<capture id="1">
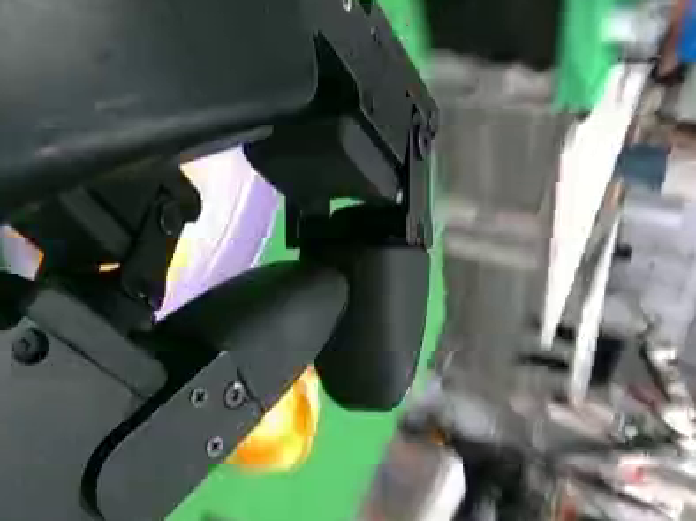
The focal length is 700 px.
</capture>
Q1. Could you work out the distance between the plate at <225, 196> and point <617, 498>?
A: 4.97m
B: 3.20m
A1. B: 3.20m

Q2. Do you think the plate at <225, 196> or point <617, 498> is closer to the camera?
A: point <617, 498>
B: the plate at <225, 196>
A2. B: the plate at <225, 196>

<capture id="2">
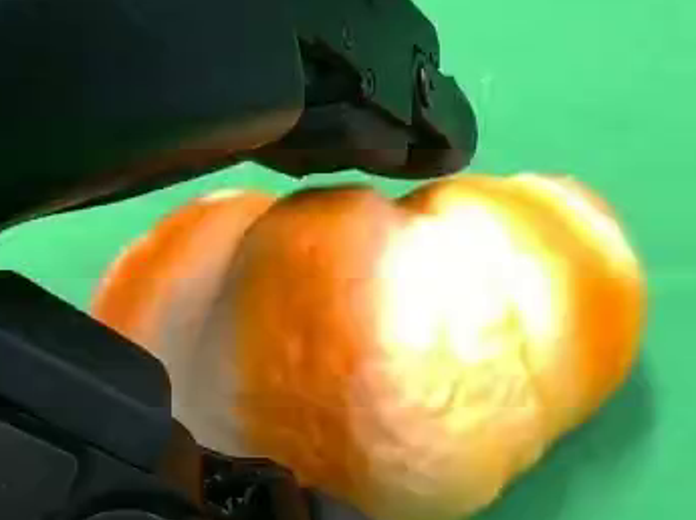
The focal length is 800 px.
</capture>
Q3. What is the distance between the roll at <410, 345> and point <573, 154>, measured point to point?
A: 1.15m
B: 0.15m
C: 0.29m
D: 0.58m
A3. B: 0.15m

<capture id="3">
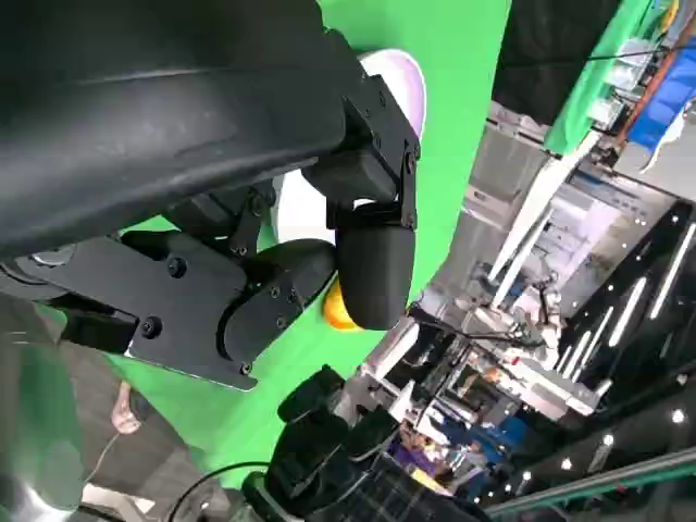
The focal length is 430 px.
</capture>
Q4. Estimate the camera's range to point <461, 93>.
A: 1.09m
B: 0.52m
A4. B: 0.52m

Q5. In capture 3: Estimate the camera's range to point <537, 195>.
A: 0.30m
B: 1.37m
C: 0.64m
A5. B: 1.37m

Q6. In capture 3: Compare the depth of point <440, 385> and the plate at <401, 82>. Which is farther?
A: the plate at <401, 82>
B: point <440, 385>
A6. B: point <440, 385>

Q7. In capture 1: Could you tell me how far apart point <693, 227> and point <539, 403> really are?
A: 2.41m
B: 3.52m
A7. A: 2.41m

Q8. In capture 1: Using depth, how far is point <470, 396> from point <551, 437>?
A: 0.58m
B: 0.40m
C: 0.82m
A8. B: 0.40m

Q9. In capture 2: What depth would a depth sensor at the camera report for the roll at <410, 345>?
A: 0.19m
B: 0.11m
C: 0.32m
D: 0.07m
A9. B: 0.11m

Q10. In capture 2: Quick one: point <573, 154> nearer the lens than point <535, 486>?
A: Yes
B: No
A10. B: No

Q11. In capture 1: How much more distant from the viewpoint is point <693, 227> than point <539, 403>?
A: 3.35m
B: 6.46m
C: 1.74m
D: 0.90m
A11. C: 1.74m

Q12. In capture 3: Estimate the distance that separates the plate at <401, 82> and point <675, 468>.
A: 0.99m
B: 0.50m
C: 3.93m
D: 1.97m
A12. C: 3.93m

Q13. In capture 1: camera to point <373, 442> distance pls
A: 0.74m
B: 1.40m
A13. A: 0.74m

